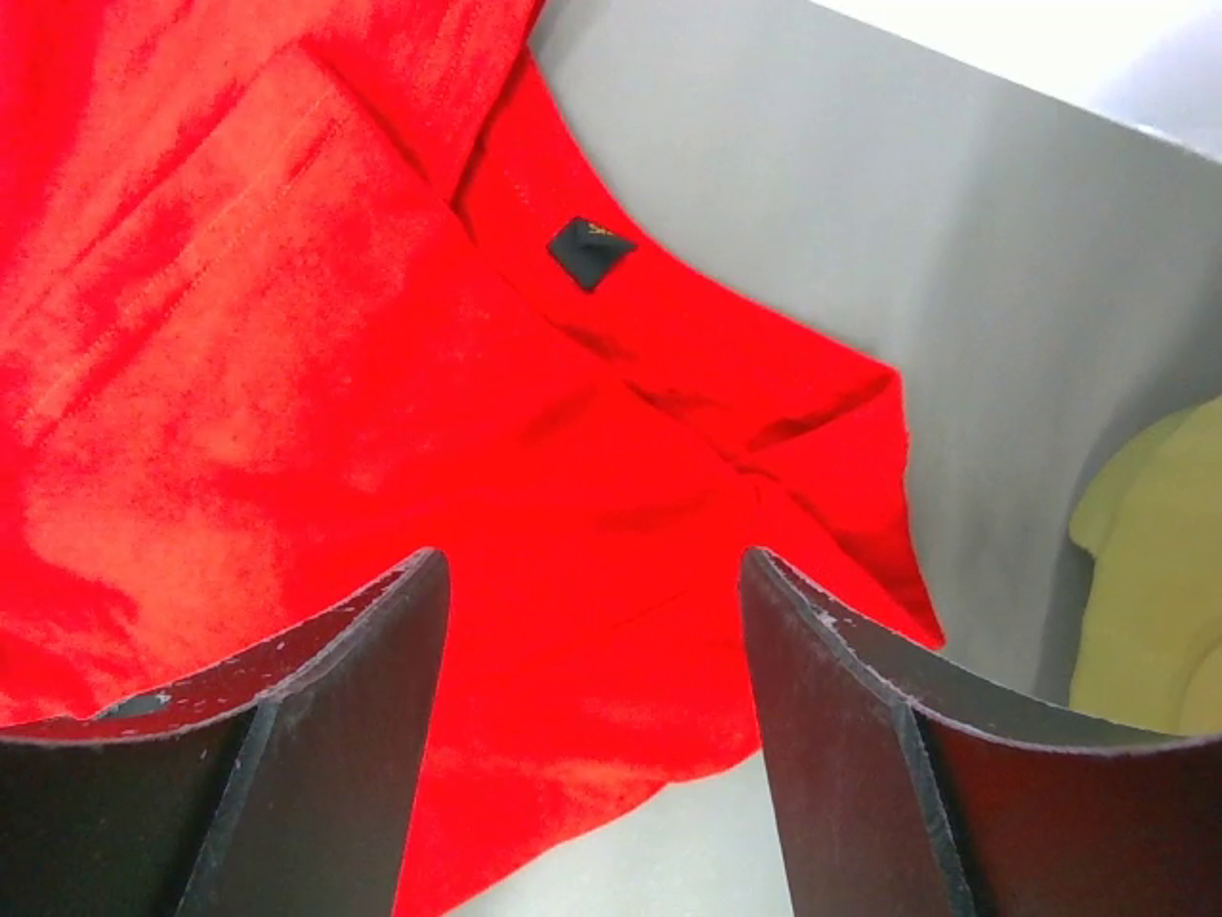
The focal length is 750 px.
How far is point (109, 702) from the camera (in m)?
0.190
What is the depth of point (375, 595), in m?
0.113
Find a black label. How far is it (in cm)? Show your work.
Location: (589, 251)
Edge pixels: (567, 225), (611, 270)
Size in the image = sqrt((611 - 567)**2 + (270 - 225)**2) = 63 px
Physical size ~ 1.6 cm
Distance = focal length * physical size / size in the image = 750 * 1.6 / 63 = 19.0 cm
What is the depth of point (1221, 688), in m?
0.149
